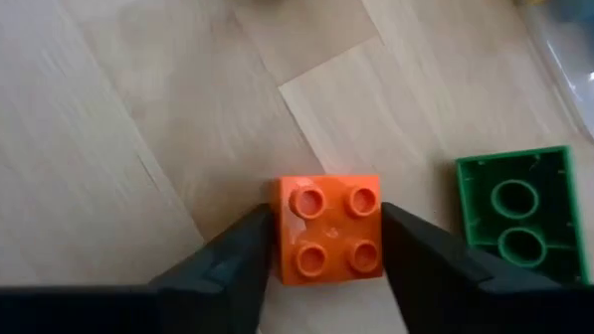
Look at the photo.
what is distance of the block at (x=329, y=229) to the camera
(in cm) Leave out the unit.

9.5

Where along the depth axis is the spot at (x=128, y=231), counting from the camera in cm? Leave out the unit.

10.0

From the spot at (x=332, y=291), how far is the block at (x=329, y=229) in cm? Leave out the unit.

3.3

